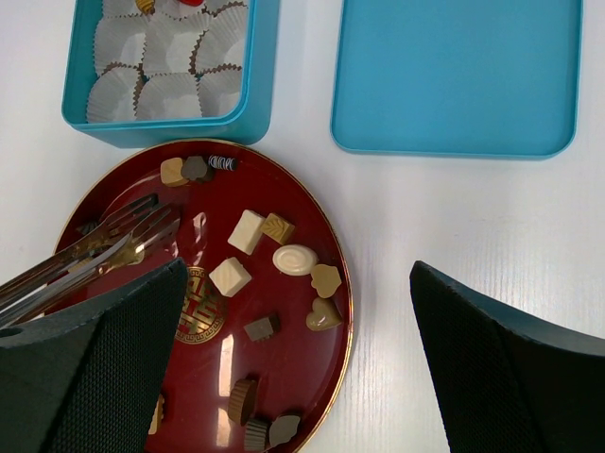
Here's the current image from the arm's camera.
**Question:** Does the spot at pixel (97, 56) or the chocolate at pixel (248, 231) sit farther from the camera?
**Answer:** the spot at pixel (97, 56)

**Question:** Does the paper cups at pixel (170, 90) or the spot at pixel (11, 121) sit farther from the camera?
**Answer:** the spot at pixel (11, 121)

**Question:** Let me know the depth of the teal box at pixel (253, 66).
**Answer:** 305 mm

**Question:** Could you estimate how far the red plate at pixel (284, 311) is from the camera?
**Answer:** 318 mm

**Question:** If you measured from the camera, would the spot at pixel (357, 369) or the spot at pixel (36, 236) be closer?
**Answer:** the spot at pixel (357, 369)

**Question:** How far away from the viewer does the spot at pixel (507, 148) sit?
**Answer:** 291 mm

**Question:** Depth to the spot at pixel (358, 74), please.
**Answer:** 329 mm

